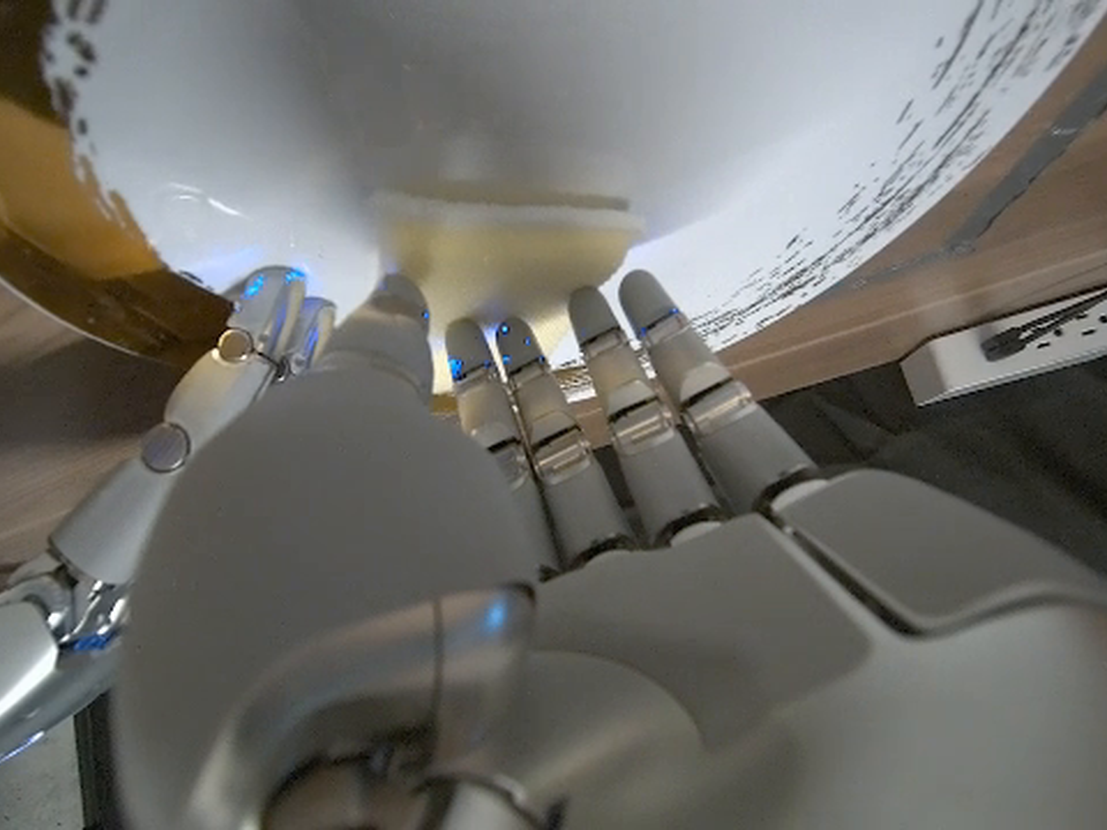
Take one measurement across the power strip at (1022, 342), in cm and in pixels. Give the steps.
True size ~ 5.0 cm
Edges: (1015, 316), (1032, 373)
Size in pixels = sqrt((1032 - 1015)**2 + (373 - 316)**2) = 59 px
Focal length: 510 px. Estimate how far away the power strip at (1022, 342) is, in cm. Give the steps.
Depth = focal length * true size / size in pixels = 510 * 5.0 / 59 = 43.2 cm
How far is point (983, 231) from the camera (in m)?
0.257
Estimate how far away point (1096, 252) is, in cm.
32.6
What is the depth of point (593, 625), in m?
0.062
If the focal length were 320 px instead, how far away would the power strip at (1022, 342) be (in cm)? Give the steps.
Depth = focal length * true size / size in pixels = 320 * 5.0 / 59 = 27.1 cm
